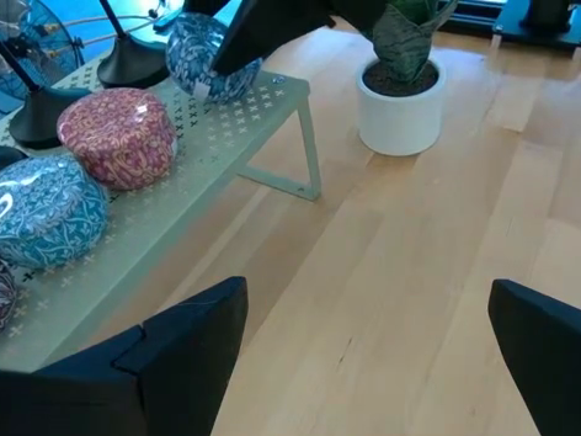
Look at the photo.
**Question:** How would the gripper need to translate, in its own coordinates, for its tips to touch the blue patterned ball at (x=198, y=31) (mm)? Reply in plain English.
**Answer:** Shift 98 mm left, 87 mm up and 193 mm forward.

**Question:** Tell me whether the hand should shift up or down, as the wrist camera sees it, to point at the stand at (x=133, y=68). Reply in plain English.
**Answer:** Nudge it up.

**Question:** How far are you from the blue patterned tin at (x=35, y=213)? Measure from the fingertips. Use mm. Reply in plain English.
**Answer:** Around 183 mm to the blue patterned tin at (x=35, y=213).

**Question:** Please say if the stand at (x=133, y=68) is on the left or right of the tool. Reply in plain English.
**Answer:** Looks like left.

**Question:** how far ahead of the gripper tips is the stand at (x=133, y=68) along its axis
Use mm. Reply in plain English.
**Answer:** About 255 mm, forward only.

